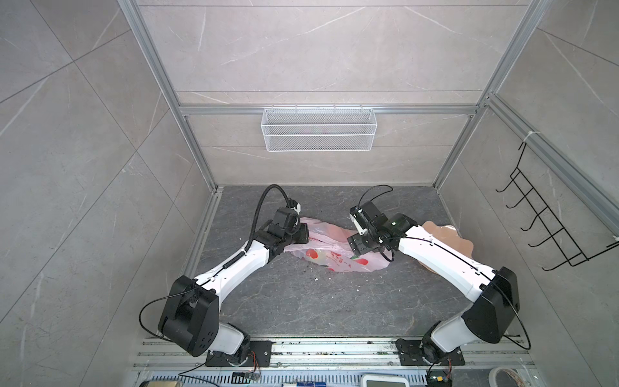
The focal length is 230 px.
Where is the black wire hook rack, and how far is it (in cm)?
(574, 256), 59.2 cm
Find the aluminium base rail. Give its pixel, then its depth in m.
(289, 355), 0.758 m
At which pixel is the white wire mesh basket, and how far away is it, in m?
(334, 123), 0.938 m
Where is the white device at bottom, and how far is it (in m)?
(367, 380), 0.667 m
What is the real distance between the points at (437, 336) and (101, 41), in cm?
117.9
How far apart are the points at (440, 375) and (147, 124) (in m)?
1.241
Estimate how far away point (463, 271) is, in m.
0.459
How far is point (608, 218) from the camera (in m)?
0.524
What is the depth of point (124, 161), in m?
0.703
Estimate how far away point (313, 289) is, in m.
0.888
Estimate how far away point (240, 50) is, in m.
0.789
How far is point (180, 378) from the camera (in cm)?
71.2
